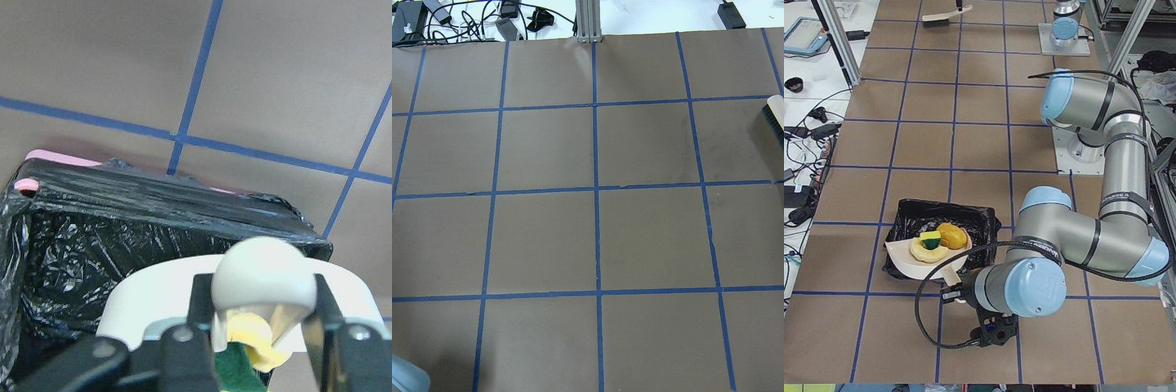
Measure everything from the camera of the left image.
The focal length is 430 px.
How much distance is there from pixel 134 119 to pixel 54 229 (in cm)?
14.2

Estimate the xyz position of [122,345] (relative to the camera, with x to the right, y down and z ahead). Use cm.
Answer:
(-1.7, 3.5, 10.2)

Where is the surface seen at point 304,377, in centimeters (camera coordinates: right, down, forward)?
(18.3, 30.7, 71.7)

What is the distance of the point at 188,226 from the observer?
376 millimetres

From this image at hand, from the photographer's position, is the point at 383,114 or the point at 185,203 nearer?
the point at 185,203

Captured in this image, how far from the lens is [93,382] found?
9.3 centimetres

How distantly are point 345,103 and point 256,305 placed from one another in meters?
0.406

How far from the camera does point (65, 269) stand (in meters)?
0.478

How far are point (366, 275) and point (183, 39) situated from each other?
425 millimetres

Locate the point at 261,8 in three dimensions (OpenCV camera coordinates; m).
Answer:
(0.063, -0.180, 0.412)

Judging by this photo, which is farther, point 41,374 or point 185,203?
point 185,203

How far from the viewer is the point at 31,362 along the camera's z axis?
1.523ft

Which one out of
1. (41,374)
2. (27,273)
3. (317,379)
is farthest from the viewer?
(27,273)

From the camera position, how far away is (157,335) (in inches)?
4.45

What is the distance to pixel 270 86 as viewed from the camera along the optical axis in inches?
17.64

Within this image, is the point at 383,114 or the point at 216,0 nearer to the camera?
the point at 216,0

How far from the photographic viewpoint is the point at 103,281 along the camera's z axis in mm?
500

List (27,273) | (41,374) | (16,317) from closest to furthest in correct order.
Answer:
1. (41,374)
2. (16,317)
3. (27,273)

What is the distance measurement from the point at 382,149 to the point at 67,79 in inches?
14.57

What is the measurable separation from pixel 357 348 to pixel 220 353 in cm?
8.5

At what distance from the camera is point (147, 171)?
0.446 meters

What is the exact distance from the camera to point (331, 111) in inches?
18.84

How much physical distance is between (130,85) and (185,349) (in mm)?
351
